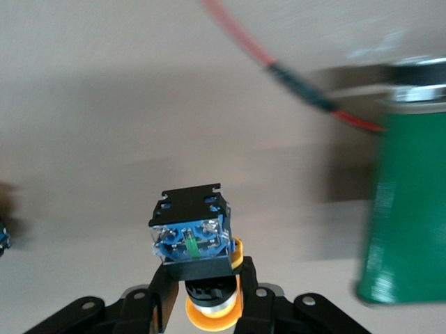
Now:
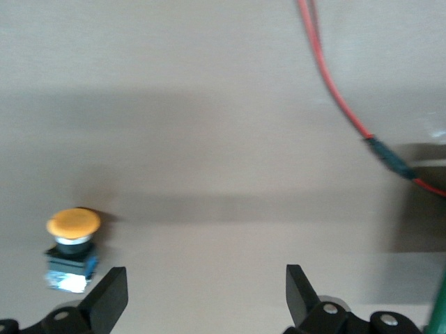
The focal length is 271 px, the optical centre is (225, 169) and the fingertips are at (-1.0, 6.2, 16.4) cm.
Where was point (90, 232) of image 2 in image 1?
out of view
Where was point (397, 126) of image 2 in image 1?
[304, 48]
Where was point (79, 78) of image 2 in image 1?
out of view
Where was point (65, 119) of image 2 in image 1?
out of view
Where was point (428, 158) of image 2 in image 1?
[351, 85]
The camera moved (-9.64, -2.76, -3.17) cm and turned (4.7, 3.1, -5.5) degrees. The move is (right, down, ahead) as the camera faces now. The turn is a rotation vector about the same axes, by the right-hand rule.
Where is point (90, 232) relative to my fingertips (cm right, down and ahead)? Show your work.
Match in image 1: out of view, so can't triangulate
Estimated depth ≈ 23.9 cm
Right of the camera = (x - centre x) × depth / focal length = (90 - 225) × 23.9 / 271 = -11.9 cm
Down from the camera = (y - centre y) × depth / focal length = (232 - 169) × 23.9 / 271 = 5.6 cm
From the fingertips = (right, down, depth) - fingertips = (-11.9, 5.6, 23.9) - (-1.0, 6.2, 16.4) = (-10.9, -0.6, 7.5) cm
Between the fingers? no
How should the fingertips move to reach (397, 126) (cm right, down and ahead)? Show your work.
Match in image 1: (304, 48)
Lens distortion: small
Without the rotation = (304, 48) rotated by (-4.7, -3.1, 5.5) degrees = (296, 82)
Shift in x = 296 - 397 = -101 px
Pixels from centre = 296 - 225 = 71 px
Depth = (focal length × move right - pixels from centre × move ahead) / shift = (271 × (-9.64) - 71 × (-3.17)) / (-101) = (-2612.44 - (-225.07)) / (-101) = -2387.37 / (-101) = 23.6 cm
Right of the camera ≈ 15.2 cm
Down from the camera ≈ -3.8 cm
From the fingertips = (right, down, depth) - fingertips = (15.2, -3.8, 23.6) - (-1.0, 6.2, 16.4) = (16.2, -10.0, 7.2) cm
Between the fingers? no
